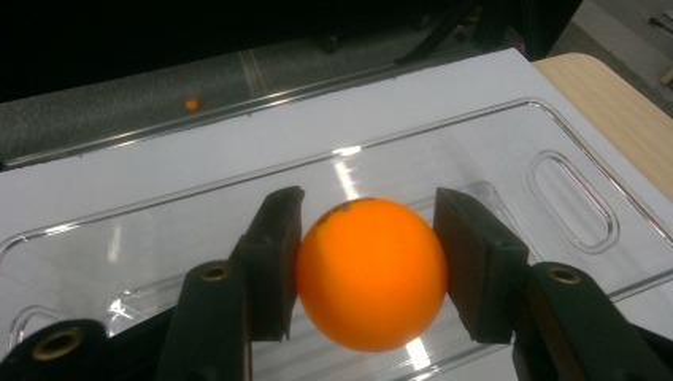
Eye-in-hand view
### Please tell me the depth of point x=311, y=151 as seen from the camera. I need it in metres.
Close to 0.256 m.

### What's the range from the camera to point x=443, y=37 in metres?
The camera is 1.266 m from point x=443, y=37.

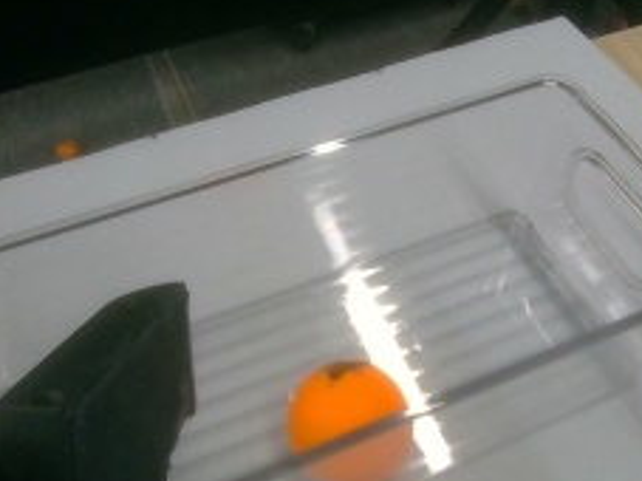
### Please tell me the depth of the orange ball located at x=343, y=411 as seen from the camera. I need it in metres.
Close to 0.186 m.

### What's the range from the camera to point x=335, y=58 in metres?
The camera is 1.384 m from point x=335, y=58.

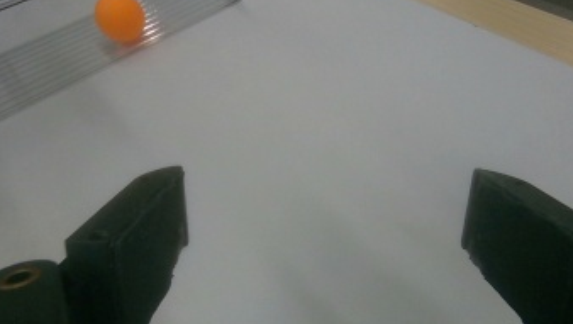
### Please tell me the depth of the ball located at x=119, y=16 as seen from the camera. I need it in metres.
Close to 0.311 m.

### What's the range from the camera to point x=43, y=119 in metres?
The camera is 0.284 m from point x=43, y=119.

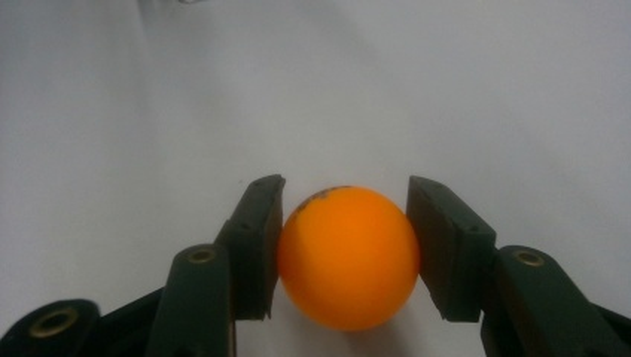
### Please tell me the depth of point x=500, y=208 as seen from the camera. I need it in metres.
Close to 0.142 m.

### What's the range from the camera to the ball located at x=350, y=253 in metres?
The camera is 0.066 m from the ball located at x=350, y=253.

